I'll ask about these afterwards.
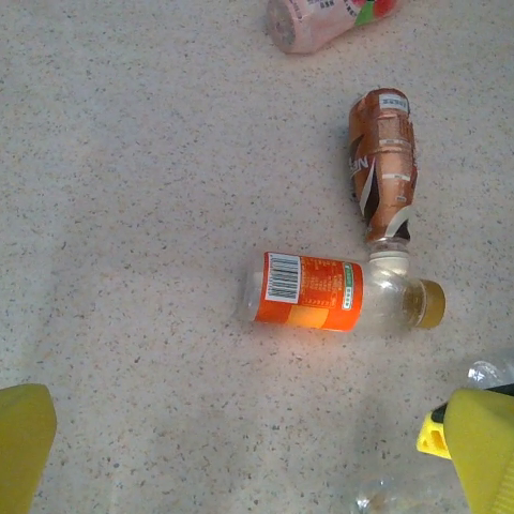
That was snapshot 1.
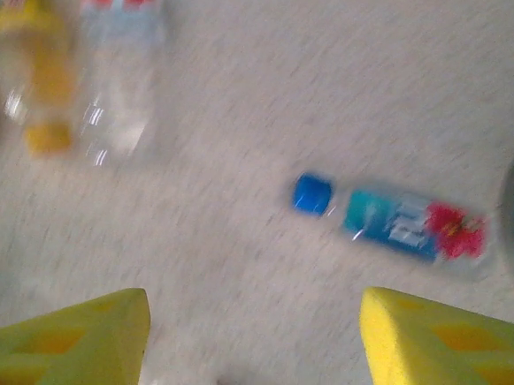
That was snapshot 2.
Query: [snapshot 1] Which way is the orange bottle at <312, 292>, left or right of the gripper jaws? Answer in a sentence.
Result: To center on the orange bottle at <312, 292>, the arm must translate right.
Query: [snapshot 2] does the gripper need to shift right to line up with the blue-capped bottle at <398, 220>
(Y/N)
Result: Y
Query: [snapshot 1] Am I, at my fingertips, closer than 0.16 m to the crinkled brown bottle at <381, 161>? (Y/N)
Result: N
